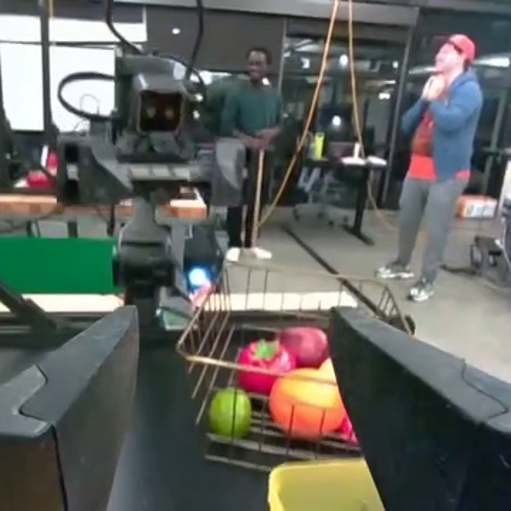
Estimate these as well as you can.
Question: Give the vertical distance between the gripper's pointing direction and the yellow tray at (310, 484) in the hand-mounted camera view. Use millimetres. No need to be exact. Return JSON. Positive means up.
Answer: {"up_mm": -244}

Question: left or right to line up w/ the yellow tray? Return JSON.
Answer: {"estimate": "right"}

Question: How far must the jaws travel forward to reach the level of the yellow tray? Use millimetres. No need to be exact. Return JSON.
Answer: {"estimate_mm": 180}

